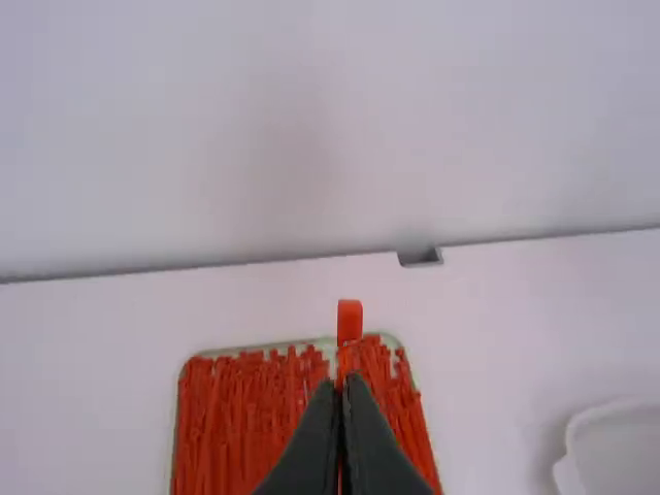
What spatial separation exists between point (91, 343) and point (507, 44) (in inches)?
22.21

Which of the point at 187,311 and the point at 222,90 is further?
the point at 187,311

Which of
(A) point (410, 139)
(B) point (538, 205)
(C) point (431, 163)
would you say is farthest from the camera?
(B) point (538, 205)

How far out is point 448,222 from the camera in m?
0.589

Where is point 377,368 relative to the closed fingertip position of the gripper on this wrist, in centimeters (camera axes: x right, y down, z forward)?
(4.5, 10.2, 37.2)

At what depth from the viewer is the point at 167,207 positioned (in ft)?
1.607

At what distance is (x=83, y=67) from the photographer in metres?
0.353

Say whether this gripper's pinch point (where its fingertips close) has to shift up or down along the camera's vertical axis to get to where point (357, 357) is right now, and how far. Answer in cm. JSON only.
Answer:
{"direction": "down", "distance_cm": 9.0}

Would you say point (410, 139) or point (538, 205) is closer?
point (410, 139)

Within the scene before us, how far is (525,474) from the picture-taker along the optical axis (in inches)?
16.32

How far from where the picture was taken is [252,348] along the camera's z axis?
1.559 ft

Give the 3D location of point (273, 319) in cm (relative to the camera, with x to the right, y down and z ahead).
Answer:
(-8.2, 8.6, 51.0)

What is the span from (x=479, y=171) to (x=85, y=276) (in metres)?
0.556

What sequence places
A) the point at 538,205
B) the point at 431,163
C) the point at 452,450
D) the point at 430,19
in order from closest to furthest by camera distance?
the point at 430,19 < the point at 452,450 < the point at 431,163 < the point at 538,205

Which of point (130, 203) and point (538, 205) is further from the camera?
point (538, 205)

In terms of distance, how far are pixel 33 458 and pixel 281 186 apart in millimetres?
379

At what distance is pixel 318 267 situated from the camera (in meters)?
0.566

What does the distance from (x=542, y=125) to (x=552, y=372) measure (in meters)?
0.299

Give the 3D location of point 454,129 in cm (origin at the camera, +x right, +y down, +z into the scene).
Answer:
(13.3, -14.0, 46.3)

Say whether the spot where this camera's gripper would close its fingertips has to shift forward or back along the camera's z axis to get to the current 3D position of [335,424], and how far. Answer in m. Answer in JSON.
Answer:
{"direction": "back", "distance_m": 0.023}

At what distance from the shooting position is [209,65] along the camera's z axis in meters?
0.368

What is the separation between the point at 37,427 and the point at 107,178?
27.1 centimetres

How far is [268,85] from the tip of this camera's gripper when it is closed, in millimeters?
361

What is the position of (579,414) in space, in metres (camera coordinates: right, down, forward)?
(0.254, 0.172, 0.421)

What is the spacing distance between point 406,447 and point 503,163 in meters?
0.360

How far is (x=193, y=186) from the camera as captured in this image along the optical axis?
1.544ft

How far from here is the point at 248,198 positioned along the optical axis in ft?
1.630
